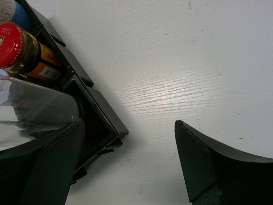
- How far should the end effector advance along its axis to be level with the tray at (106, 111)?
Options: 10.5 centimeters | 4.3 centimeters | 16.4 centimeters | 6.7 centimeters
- 6.7 centimeters
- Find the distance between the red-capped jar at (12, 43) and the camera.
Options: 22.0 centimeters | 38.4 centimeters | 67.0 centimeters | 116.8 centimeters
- 22.0 centimeters
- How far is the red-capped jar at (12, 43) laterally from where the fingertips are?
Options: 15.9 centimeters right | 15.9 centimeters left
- 15.9 centimeters left
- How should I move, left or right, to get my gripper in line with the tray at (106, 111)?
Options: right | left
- left
